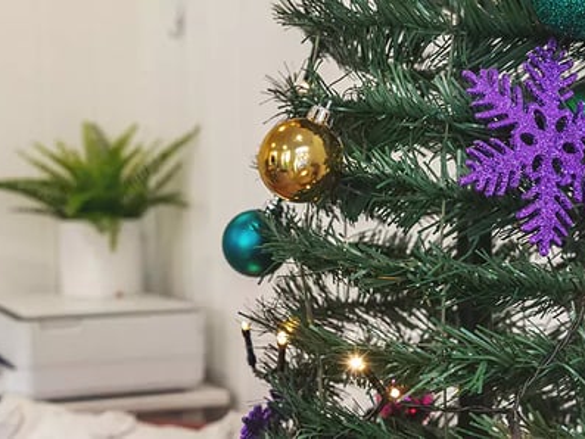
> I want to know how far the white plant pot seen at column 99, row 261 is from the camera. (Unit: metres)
It's roughly 2.71 m from the lens.
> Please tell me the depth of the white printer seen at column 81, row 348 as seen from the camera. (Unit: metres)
About 2.49 m from the camera.
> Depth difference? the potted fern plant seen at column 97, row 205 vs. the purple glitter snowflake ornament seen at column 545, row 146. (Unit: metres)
It's 1.33 m deeper.
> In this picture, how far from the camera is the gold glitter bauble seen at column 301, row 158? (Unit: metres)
The depth is 1.44 m.
